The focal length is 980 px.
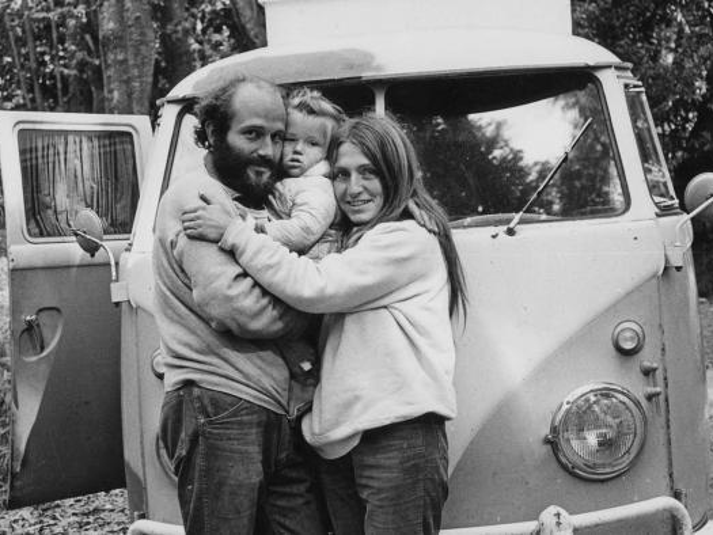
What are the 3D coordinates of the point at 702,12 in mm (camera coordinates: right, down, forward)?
(5036, -3704, 14346)

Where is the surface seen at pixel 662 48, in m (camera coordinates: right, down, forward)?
(4.33, -3.11, 13.97)

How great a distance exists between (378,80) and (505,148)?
500 millimetres

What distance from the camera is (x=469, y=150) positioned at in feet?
11.1

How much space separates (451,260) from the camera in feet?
8.58

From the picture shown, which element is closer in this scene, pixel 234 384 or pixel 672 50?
pixel 234 384

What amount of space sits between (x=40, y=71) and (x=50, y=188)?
40.4 feet

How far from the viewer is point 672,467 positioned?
3087 millimetres

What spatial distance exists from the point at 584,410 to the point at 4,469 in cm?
389

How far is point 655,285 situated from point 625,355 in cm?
25

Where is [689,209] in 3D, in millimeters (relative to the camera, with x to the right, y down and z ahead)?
(1154, -200, 3420)

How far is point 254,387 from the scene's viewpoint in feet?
7.87

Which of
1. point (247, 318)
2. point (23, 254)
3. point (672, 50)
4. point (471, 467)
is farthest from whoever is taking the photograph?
point (672, 50)

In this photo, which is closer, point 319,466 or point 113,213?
point 319,466

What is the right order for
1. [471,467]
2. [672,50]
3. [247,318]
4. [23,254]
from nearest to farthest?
[247,318] < [471,467] < [23,254] < [672,50]

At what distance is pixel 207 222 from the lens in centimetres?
236

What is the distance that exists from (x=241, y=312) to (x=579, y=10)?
11048 millimetres

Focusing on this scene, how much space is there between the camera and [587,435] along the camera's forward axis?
9.77 ft

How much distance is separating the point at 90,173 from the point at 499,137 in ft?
6.61

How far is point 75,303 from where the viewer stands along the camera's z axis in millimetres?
4170

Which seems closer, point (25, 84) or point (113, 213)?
point (113, 213)

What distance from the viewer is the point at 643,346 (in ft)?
10.1

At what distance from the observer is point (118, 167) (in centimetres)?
455
